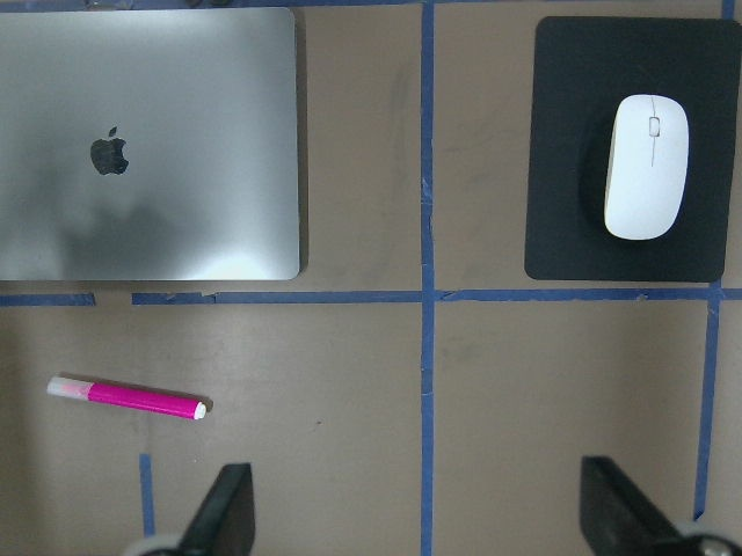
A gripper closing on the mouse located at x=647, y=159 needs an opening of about 5.8 cm.
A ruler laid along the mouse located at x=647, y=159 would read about 11.1 cm.
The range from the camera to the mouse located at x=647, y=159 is 40.7 cm.
